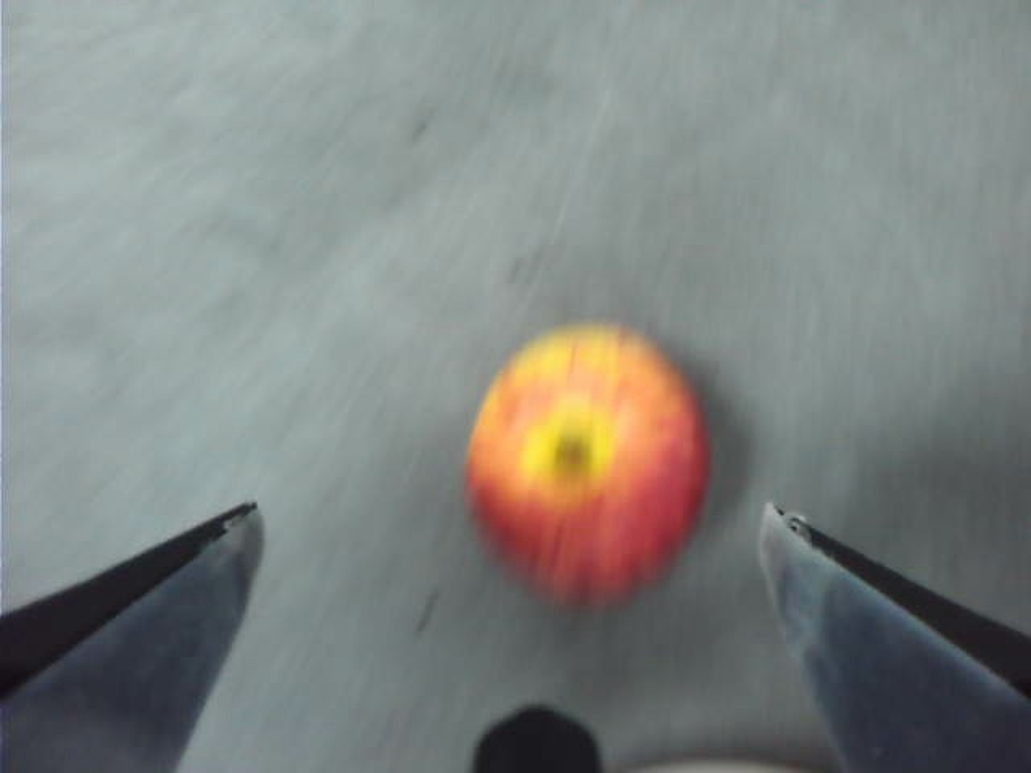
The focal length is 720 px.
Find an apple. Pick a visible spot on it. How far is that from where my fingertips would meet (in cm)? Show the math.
Where the fingertips would meet: at (527, 524), depth ≈ 13.4 cm
Apple: at (588, 443), depth ≈ 18.9 cm
Ahead = object depth - fingertip depth = 18.9 - 13.4 = 5.5 cm
Right of the fingertips ≈ 1.6 cm
Down from the fingertips ≈ -1.0 cm
Total distance = sqrt(ahead^2 + right^2 + down^2) = sqrt(5.5^2 + 1.6^2 + (-1.0)^2) = 5.8 cm
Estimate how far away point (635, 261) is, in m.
0.266
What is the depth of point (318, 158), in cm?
29.1
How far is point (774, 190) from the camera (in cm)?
26.7
